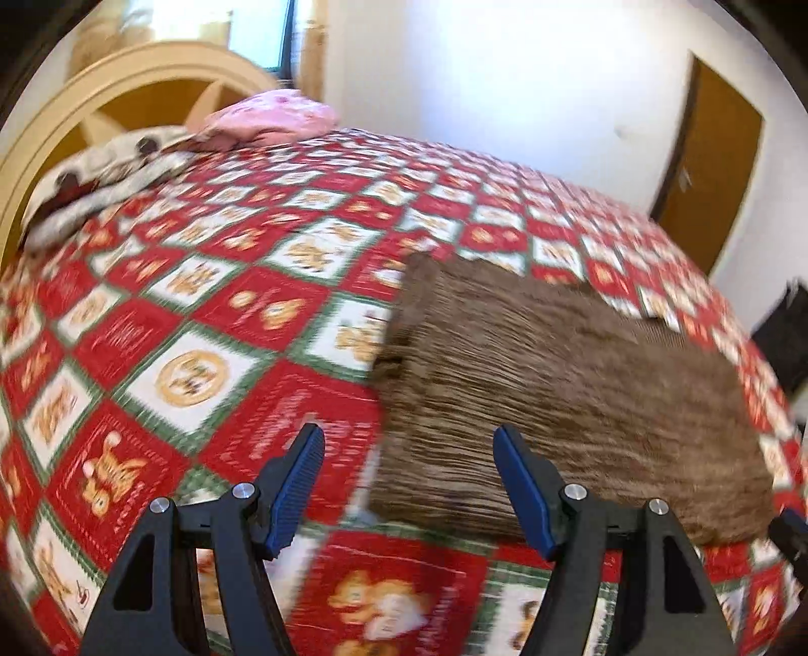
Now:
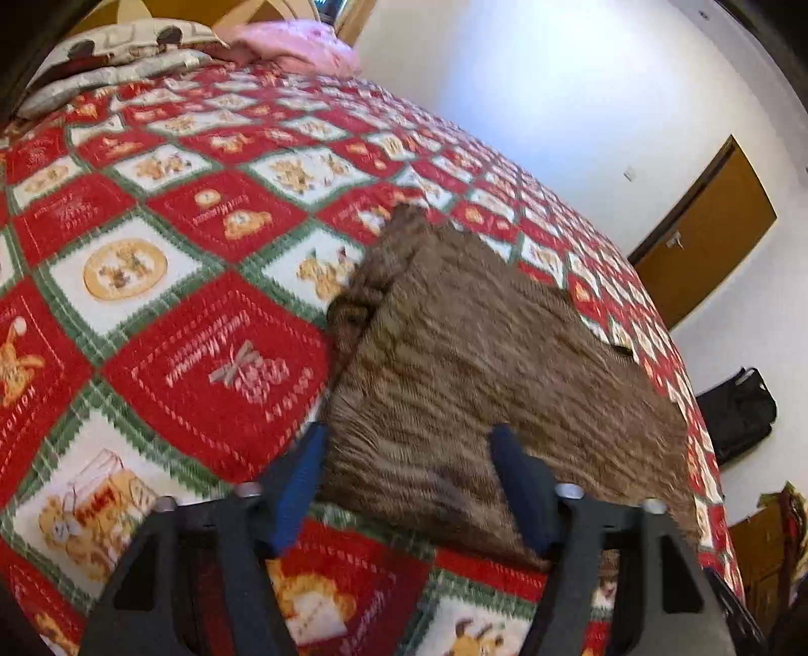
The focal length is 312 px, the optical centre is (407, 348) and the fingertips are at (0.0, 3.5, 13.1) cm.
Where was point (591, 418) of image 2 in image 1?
[627, 397]
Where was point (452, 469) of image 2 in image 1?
[495, 476]
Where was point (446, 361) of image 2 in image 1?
[472, 387]
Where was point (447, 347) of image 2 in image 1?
[471, 376]
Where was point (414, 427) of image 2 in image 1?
[455, 449]
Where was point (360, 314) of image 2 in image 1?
[393, 366]
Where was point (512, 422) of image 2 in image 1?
[544, 423]
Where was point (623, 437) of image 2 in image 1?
[667, 405]
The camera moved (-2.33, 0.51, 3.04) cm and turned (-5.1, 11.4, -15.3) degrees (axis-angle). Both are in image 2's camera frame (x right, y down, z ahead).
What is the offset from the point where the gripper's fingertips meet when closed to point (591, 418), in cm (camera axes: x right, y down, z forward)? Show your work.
Same point in image 1: (627, 397)
Lens distortion: too large to triangulate
Depth ≈ 20.4 cm
Right of the camera ≈ 14.1 cm
Down from the camera ≈ 5.4 cm
From the fingertips = (right, down, depth) - fingertips = (14.1, 5.4, 20.4) - (0.0, 3.5, 13.1) = (14.1, 1.9, 7.3) cm
Between the fingers? no
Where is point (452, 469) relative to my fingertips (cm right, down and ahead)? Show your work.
Same point in image 1: (495, 476)
Lens distortion: small
With the camera's turn undone = (495, 476) rotated by (5.1, -11.4, 15.3) degrees = (399, 452)
Disparity in x = 399 - 452 = -53 px
Pixels from centre = 399 - 407 = -8 px
Depth = (focal length · move right - pixels from centre · move ahead) / disparity = (312 · (-2.33) - (-8) · 3.04) / (-53) = (-726.96 - (-24.32)) / (-53) = -702.64 / (-53) = 13.3 cm
Right of the camera ≈ 2.1 cm
Down from the camera ≈ 5.5 cm
From the fingertips = (right, down, depth) - fingertips = (2.1, 5.5, 13.3) - (0.0, 3.5, 13.1) = (2.1, 2.0, 0.2) cm
Between the fingers? no
